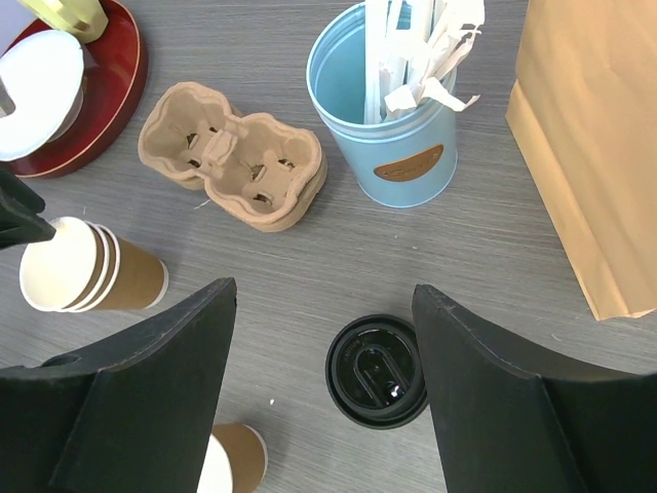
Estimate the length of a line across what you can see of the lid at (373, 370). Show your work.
Physical size: about 8.6 cm
Edges: (363, 318), (385, 428)
Apparent size = sqrt((385 - 363)^2 + (428 - 318)^2) = 112 px
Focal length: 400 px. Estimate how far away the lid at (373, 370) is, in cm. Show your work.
Distance from the camera = focal length * physical size / apparent size = 400 * 8.6 / 112 = 30.7 cm
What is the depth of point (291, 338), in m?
0.406
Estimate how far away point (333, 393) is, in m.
0.322
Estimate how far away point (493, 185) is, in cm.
38.5
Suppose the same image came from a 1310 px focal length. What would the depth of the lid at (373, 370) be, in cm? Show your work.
Distance from the camera = focal length * physical size / apparent size = 1310 * 8.6 / 112 = 100.6 cm
